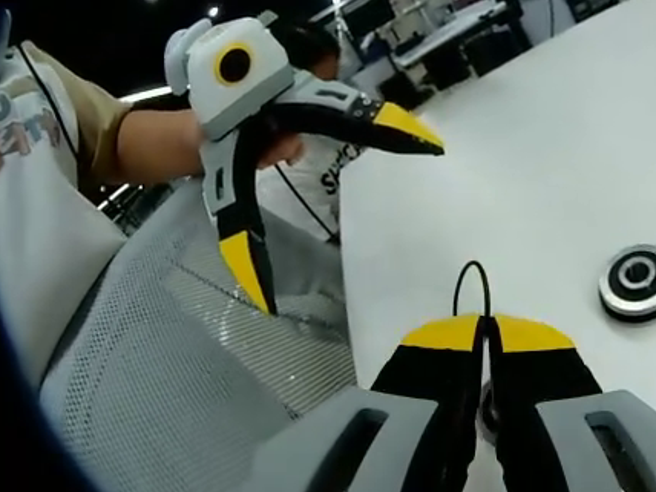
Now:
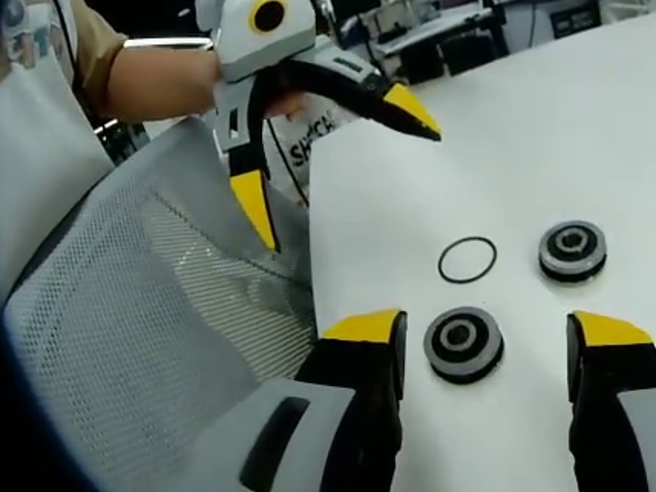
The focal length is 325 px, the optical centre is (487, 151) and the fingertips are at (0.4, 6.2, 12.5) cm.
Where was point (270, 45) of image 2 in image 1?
[245, 94]
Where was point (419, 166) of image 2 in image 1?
[442, 182]
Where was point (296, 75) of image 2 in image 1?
[282, 118]
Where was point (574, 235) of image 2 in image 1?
[639, 265]
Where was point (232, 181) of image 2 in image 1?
[221, 246]
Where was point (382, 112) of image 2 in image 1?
[376, 136]
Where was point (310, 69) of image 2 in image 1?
[295, 108]
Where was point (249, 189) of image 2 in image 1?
[236, 253]
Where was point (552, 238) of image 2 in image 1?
[614, 270]
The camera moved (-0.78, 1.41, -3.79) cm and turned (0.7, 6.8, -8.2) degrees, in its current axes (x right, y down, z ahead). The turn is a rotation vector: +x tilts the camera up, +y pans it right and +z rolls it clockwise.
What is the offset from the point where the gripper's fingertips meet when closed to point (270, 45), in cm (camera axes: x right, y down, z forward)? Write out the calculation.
Match in image 1: (245, 94)
Lens distortion: large, but it has little effect on this depth
With the camera's turn undone = (245, 94) rotated by (-0.7, -6.8, 8.2) degrees = (192, 52)
Shift in x = 192 − 270 = -78 px
Pixels from centre = 192 − 487 = -295 px
Depth = (focal length × move right − pixels from centre × move ahead) / shift = (325 × (-0.78) − (-295) × (-3.79)) / (-78) = (-253.5 − 1118.05) / (-78) = -1371.55 / (-78) = 17.6 cm
Right of the camera ≈ -14.7 cm
Down from the camera ≈ -7.3 cm
From the fingertips = (right, down, depth) − fingertips = (-14.7, -7.3, 17.6) − (0.4, 6.2, 12.5) = (-15.1, -13.5, 5.1) cm
Is that point where the fingertips would close? no
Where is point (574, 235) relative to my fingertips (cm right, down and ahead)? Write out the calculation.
Match in image 1: (639, 265)
Lens distortion: too large to triangulate
Estimated depth ≈ 19.2 cm
Right of the camera ≈ 5.4 cm
Down from the camera ≈ 5.2 cm
From the fingertips = (right, down, depth) − fingertips = (5.4, 5.2, 19.2) − (0.4, 6.2, 12.5) = (5.0, -1.0, 6.7) cm
Is that point where the fingertips would close? no
